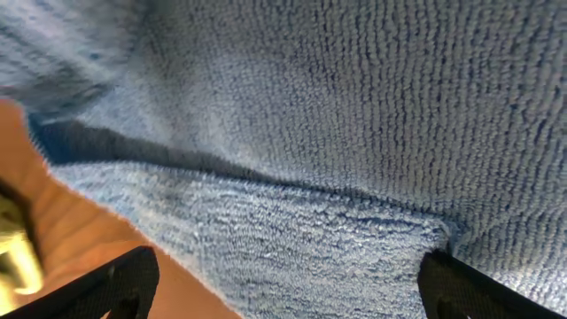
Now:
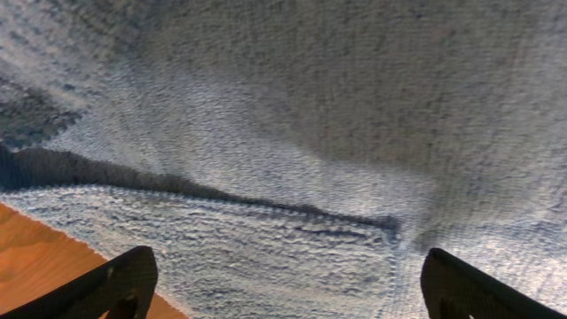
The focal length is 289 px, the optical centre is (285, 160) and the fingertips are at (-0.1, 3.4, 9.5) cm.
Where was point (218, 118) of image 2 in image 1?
[246, 84]
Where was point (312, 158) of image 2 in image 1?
[354, 128]
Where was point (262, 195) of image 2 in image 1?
[297, 174]
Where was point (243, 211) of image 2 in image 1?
[278, 194]
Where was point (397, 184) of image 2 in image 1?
[464, 160]
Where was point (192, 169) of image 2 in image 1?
[222, 145]
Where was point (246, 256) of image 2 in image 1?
[283, 244]
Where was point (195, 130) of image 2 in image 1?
[222, 100]
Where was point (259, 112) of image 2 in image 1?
[290, 75]
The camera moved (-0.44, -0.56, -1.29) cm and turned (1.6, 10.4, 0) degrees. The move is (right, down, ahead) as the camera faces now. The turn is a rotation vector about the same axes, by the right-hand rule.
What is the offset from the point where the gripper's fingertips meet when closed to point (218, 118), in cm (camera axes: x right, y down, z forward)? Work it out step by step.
Same point in image 1: (246, 84)
Lens distortion: small
With the camera's turn undone = (246, 84) rotated by (-1.6, -10.4, 0) degrees = (191, 90)
Shift in y = 90 - 118 = -28 px
Pixels from centre = 90 - 160 = -70 px
Depth = (focal length * move down - pixels from centre * move ahead) / shift = (289 * (-0.56) - (-70) * (-1.29)) / (-28) = (-161.84 - 90.3) / (-28) = -252.14 / (-28) = 9.0 cm
Right of the camera = (x - centre x) * depth / focal length = (218 - 285) * 9.0 / 289 = -2.1 cm
Down from the camera = (y - centre y) * depth / focal length = (118 - 160) * 9.0 / 289 = -1.3 cm
Offset = (right, down, depth) - fingertips = (-2.1, -1.3, 9.0) - (-0.1, 3.4, 9.5) = (-2.0, -4.7, -0.5) cm
Is that point where the fingertips would close? no
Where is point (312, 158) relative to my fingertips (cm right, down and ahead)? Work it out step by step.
Same point in image 1: (354, 128)
Lens distortion: small
With the camera's turn undone = (354, 128) rotated by (-1.6, -10.4, 0) degrees = (300, 137)
Shift in y = 137 - 158 = -21 px
Pixels from centre = 137 - 160 = -23 px
Depth = (focal length * move down - pixels from centre * move ahead) / shift = (289 * (-0.56) - (-23) * (-1.29)) / (-21) = (-161.84 - 29.67) / (-21) = -191.51 / (-21) = 9.1 cm
Right of the camera = (x - centre x) * depth / focal length = (312 - 285) * 9.1 / 289 = 0.9 cm
Down from the camera = (y - centre y) * depth / focal length = (158 - 160) * 9.1 / 289 = -0.1 cm
Offset = (right, down, depth) - fingertips = (0.9, -0.1, 9.1) - (-0.1, 3.4, 9.5) = (1.0, -3.5, -0.4) cm
Is that point where the fingertips would close? no
